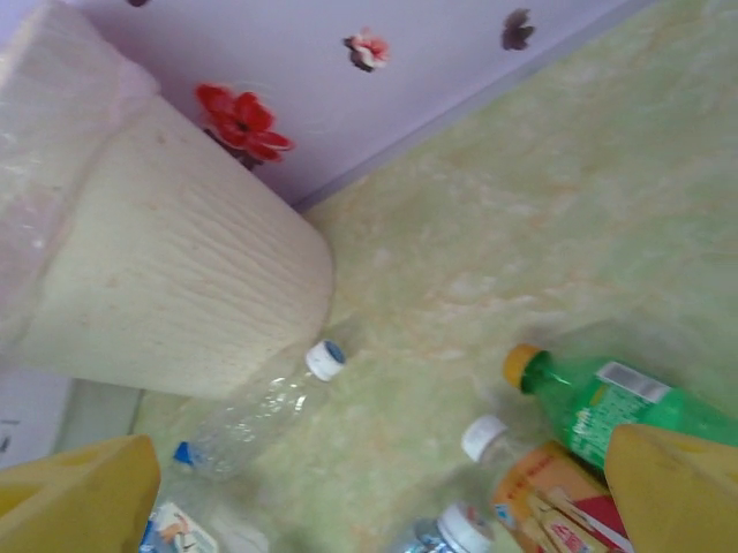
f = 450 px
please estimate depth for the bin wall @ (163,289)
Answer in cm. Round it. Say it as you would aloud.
Thirty-two centimetres
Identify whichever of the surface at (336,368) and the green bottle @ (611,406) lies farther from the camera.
The surface at (336,368)
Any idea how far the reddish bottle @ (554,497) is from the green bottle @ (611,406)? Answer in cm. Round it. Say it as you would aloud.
Six centimetres
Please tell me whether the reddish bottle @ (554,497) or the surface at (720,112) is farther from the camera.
The surface at (720,112)
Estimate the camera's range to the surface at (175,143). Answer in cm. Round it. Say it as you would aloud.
Thirty-two centimetres
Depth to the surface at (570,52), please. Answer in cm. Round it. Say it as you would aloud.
Forty-two centimetres
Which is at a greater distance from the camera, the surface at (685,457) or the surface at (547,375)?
The surface at (547,375)
